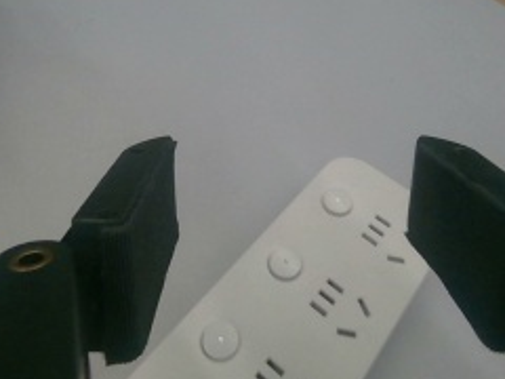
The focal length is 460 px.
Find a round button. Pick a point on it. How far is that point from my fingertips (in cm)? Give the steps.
Where the fingertips would meet: pixel (279, 167), depth ≈ 11.2 cm
Round button: pixel (219, 340), depth ≈ 17.7 cm
Forward = object depth - fingertip depth = 17.7 - 11.2 = 6.5 cm
Right of the fingertips ≈ -1.8 cm
Down from the fingertips ≈ 7.1 cm
Straight-line distance = √(forward² + right² + down²) = √(6.5² + (-1.8)² + 7.1²) = 9.8 cm
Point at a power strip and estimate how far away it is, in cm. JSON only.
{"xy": [285, 331], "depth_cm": 18.2}
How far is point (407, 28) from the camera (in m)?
0.371
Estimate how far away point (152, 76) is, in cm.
30.9
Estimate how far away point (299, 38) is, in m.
0.350
